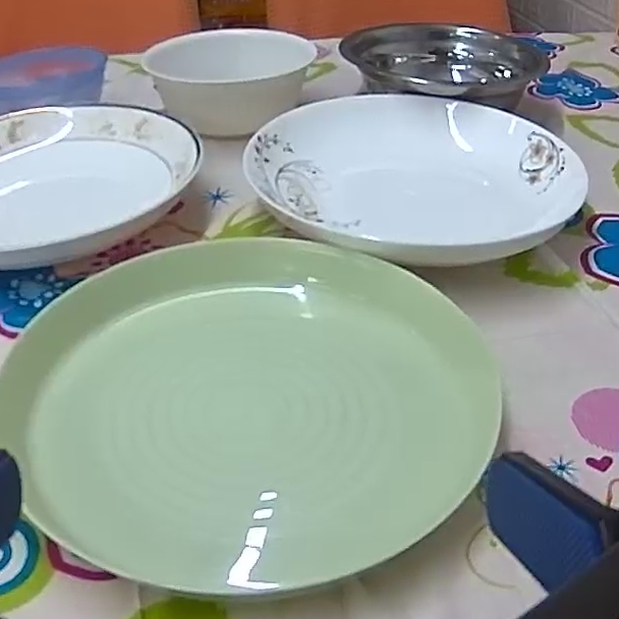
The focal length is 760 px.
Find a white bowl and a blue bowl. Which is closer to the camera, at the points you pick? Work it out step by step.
White bowl: at (233, 59), depth ≈ 52.9 cm
Blue bowl: at (64, 87), depth ≈ 46.5 cm
Comparison: 46.5 < 52.9
Closer: blue bowl
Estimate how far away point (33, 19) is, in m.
0.984
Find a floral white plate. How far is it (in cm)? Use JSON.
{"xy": [36, 188], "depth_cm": 42.8}
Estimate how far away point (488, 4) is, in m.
1.079
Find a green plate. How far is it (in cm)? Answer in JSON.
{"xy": [222, 417], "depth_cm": 27.2}
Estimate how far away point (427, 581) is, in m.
0.212
